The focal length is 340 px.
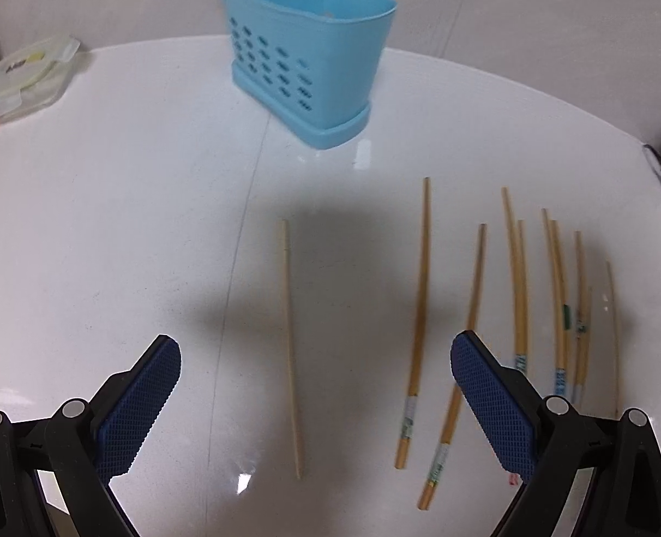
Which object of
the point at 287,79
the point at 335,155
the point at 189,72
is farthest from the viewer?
the point at 189,72

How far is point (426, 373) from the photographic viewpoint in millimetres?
232

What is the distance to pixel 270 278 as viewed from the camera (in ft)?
0.84

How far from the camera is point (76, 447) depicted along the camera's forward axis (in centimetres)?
4.7

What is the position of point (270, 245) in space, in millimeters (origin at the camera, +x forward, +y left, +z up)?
(268, 49, 19)

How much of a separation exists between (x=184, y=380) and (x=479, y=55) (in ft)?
1.59

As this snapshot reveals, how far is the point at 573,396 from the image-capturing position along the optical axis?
0.724 ft

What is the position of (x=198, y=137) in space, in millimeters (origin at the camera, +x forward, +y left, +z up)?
(313, 137, 136)

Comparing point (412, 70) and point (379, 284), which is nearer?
point (379, 284)

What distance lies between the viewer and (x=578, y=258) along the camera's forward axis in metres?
0.27

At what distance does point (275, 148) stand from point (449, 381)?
0.26m

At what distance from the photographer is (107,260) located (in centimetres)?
25.8

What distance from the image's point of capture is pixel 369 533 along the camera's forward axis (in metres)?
0.18

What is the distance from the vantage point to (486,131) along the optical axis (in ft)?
1.08

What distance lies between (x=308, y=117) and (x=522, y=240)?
0.23 meters

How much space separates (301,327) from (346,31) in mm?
210

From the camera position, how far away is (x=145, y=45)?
339 mm

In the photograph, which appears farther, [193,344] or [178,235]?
[178,235]

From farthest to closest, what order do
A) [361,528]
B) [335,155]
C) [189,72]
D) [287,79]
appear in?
1. [189,72]
2. [335,155]
3. [287,79]
4. [361,528]

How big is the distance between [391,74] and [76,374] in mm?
466

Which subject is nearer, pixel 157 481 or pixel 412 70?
pixel 157 481

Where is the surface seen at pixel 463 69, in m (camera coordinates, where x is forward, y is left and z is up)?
(0.367, -0.182, 0.262)

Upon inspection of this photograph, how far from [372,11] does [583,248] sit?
0.996ft
